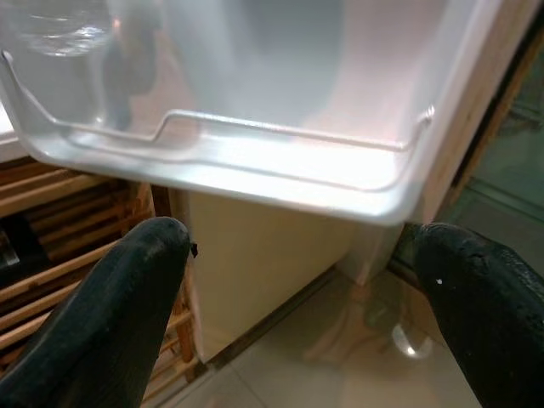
Operator: Find the distance between the spot at pixel (69, 155) and the camera.
[A] 0.13 m
[B] 0.29 m
Robot: [B]
Operator: Say the depth of the spot at pixel (212, 334).
[A] 0.75 m
[B] 0.50 m
Robot: [A]
Operator: Looking at this photo, what's the depth of the spot at pixel (158, 148)?
[A] 0.58 m
[B] 1.18 m
[C] 0.14 m
[D] 0.29 m
Robot: [D]
Operator: Which one's further back, the spot at pixel (167, 236) or the spot at pixel (276, 376)?
[A] the spot at pixel (167, 236)
[B] the spot at pixel (276, 376)
Robot: [B]
Operator: Determine the distance from the spot at pixel (69, 155) to the spot at pixel (212, 334).
[A] 0.30 m
[B] 0.57 m
Robot: [B]
Operator: From the camera, how far is the spot at pixel (242, 155)?
[A] 2.77 m
[B] 1.29 m
[C] 0.60 m
[D] 0.28 m
Robot: [D]
Operator: Next, the distance between the spot at pixel (269, 195) and the spot at pixel (242, 155).
[A] 0.04 m
[B] 0.21 m
[C] 0.07 m
[D] 0.12 m
Robot: [A]
